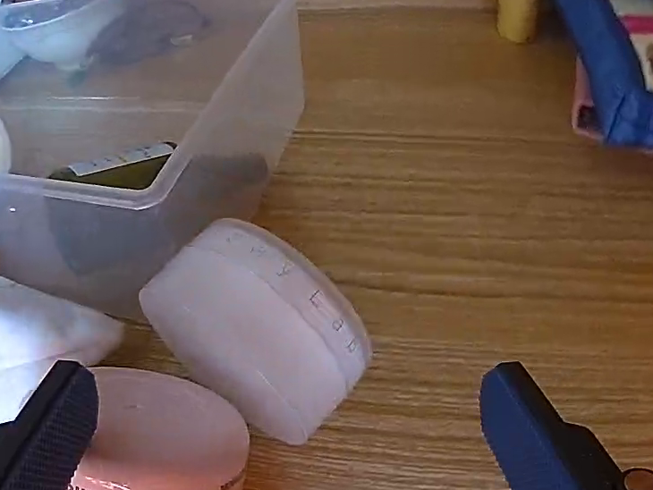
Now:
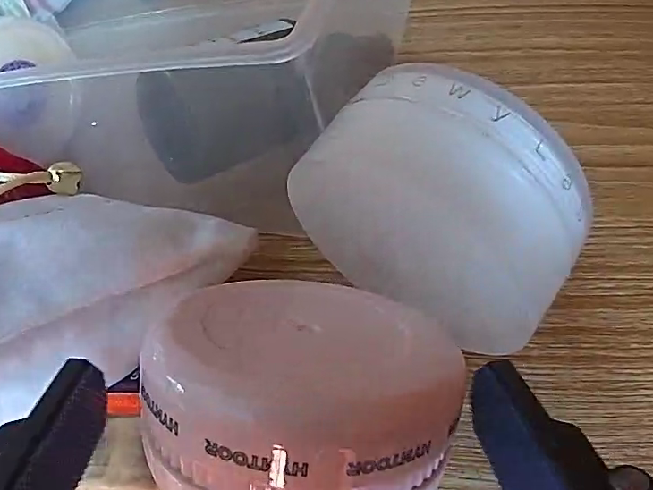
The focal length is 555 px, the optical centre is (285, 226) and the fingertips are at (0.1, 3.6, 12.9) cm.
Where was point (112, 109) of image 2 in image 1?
[26, 201]
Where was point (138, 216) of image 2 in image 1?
[32, 304]
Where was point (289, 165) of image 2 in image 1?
[142, 283]
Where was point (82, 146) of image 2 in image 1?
out of view
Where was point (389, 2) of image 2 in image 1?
[271, 126]
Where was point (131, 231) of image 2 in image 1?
[26, 316]
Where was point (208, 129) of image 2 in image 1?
[92, 238]
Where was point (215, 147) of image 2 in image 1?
[97, 252]
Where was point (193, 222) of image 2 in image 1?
[74, 314]
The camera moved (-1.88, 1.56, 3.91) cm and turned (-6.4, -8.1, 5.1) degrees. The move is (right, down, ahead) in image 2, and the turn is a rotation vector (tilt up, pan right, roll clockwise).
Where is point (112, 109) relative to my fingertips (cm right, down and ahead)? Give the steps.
Match in image 1: (26, 201)
Lens distortion: too large to triangulate
Estimated depth ≈ 14.1 cm
Right of the camera ≈ -4.6 cm
Down from the camera ≈ -3.1 cm
From the fingertips = (right, down, depth) − fingertips = (-4.6, -3.1, 14.1) − (0.1, 3.6, 12.9) = (-4.7, -6.7, 1.2) cm
Would closing now pinch that exact spot? no
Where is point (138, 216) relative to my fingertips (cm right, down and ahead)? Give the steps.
Match in image 1: (32, 304)
Lens distortion: too large to triangulate
Estimated depth ≈ 14.3 cm
Right of the camera = (x − centre x) × depth ÷ focal length = (138 − 285) × 14.3 ÷ 555 = -3.8 cm
Down from the camera = (y − centre y) × depth ÷ focal length = (216 − 226) × 14.3 ÷ 555 = -0.3 cm
From the fingertips = (right, down, depth) − fingertips = (-3.8, -0.3, 14.3) − (0.1, 3.6, 12.9) = (-3.9, -3.9, 1.4) cm
Would closing now pinch that exact spot? no
